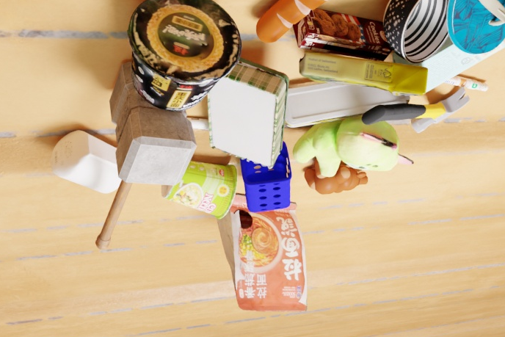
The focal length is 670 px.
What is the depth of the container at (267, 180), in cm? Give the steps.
Edges: (281, 148), (290, 204)
Physical span across the line of sight ≈ 10.2 cm
Apparent span = √((290 - 281)² + (204 - 148)²) = 57 px
Depth = focal length · physical span / apparent span = 670 · 10.2 / 57 = 119.9 cm
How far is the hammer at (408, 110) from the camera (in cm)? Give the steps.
Edges: (363, 123), (468, 98)
Physical span across the line of sight ≈ 17.3 cm
Apparent span = √((468 - 363)² + (123 - 98)²) = 108 px
Depth = focal length · physical span / apparent span = 670 · 17.3 / 108 = 107.3 cm
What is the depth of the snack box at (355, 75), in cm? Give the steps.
Edges: (299, 63), (426, 82)
Physical span across the line of sight ≈ 18.6 cm
Apparent span = √((426 - 299)² + (82 - 63)²) = 128 px
Depth = focal length · physical span / apparent span = 670 · 18.6 / 128 = 97.4 cm
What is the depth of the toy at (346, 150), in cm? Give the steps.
Edges: (292, 151), (398, 141)
Physical span across the line of sight ≈ 17.9 cm
Apparent span = √((398 - 292)² + (151 - 141)²) = 106 px
Depth = focal length · physical span / apparent span = 670 · 17.9 / 106 = 113.1 cm
